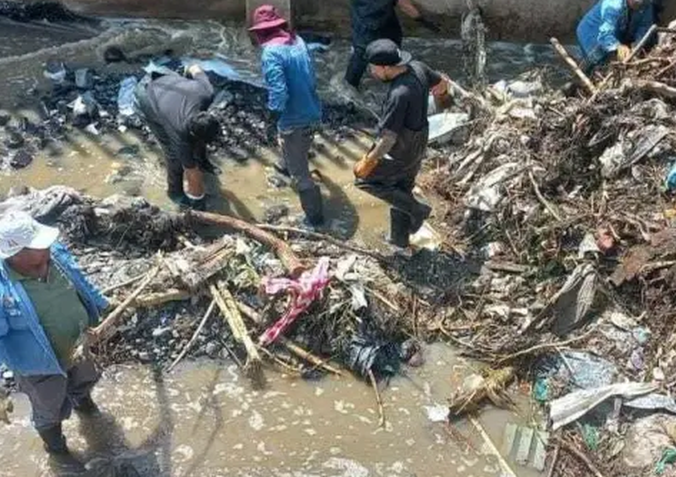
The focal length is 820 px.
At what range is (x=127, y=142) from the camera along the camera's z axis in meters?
8.56

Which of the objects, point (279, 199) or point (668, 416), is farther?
point (279, 199)

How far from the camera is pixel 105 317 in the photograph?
18.8 ft

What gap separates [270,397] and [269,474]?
66 cm

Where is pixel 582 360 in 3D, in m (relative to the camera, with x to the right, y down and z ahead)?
(1.79, 0.89, 6.01)

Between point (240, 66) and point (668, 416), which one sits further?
point (240, 66)

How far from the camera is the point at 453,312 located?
21.6 ft

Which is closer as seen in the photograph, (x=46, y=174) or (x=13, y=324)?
(x=13, y=324)

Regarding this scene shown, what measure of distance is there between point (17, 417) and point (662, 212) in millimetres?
5127

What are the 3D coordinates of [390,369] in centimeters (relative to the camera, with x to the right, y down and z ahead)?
(40, 99, 619)

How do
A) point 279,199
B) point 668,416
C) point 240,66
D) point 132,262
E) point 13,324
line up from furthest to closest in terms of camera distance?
point 240,66, point 279,199, point 132,262, point 668,416, point 13,324

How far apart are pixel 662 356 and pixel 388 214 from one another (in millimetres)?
2854

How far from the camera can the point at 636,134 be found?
7019mm

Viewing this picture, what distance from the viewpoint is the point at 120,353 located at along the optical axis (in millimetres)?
6187

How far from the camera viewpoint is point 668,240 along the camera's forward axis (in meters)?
6.21

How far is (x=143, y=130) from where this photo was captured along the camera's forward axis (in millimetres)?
8691

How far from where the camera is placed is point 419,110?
6474 millimetres

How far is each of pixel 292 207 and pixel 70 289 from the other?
3.21 m

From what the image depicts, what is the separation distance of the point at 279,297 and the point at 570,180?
2809 mm

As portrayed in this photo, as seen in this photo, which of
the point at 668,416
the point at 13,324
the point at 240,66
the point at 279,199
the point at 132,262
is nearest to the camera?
the point at 13,324

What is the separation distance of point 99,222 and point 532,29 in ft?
20.8

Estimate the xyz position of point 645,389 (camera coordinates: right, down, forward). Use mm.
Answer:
(2085, 1023, 5575)

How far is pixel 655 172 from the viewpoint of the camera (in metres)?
6.80
